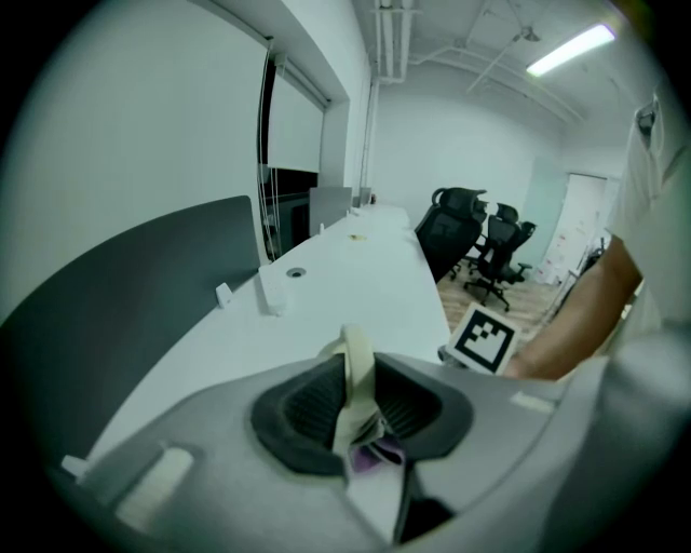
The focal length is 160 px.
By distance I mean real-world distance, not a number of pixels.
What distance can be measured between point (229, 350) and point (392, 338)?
0.351 meters

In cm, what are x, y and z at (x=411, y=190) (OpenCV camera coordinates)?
(97.1, -140.1, 242.3)

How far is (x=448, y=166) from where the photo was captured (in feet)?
6.944

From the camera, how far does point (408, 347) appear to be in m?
0.329

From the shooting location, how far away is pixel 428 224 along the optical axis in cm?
95.6

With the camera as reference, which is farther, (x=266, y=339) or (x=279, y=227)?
(x=279, y=227)

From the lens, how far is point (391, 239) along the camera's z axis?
95.1cm

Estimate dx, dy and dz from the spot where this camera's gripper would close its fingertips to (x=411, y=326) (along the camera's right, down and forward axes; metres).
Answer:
(0.138, 0.074, 0.271)

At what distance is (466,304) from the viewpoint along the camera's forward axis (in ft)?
5.664

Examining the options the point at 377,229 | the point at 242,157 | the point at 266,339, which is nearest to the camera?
the point at 266,339

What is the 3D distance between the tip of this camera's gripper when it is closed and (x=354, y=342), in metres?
0.009

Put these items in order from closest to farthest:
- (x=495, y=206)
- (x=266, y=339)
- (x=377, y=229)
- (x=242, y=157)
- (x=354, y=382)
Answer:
(x=354, y=382)
(x=266, y=339)
(x=242, y=157)
(x=377, y=229)
(x=495, y=206)

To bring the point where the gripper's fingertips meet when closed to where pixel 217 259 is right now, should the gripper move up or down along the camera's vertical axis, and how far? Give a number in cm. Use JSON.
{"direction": "up", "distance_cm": 9.2}

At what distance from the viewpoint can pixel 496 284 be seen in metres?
2.094

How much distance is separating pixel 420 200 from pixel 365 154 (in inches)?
45.10

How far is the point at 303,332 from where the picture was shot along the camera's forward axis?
1.122 ft

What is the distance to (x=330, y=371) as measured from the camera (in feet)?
0.279

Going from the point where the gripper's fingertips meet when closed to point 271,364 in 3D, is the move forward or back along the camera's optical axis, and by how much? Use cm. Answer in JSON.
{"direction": "forward", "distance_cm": 15.7}

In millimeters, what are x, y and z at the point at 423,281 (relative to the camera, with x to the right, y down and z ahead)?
(262, 21, 574)

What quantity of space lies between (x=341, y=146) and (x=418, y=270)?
125.0cm

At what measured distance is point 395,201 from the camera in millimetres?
2557

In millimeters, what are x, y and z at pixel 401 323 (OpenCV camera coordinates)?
(120, 120, 389)

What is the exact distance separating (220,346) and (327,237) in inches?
27.95

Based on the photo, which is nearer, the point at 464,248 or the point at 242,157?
the point at 242,157

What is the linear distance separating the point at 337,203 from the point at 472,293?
81.72 inches

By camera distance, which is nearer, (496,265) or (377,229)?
(377,229)

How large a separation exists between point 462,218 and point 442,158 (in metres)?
2.277
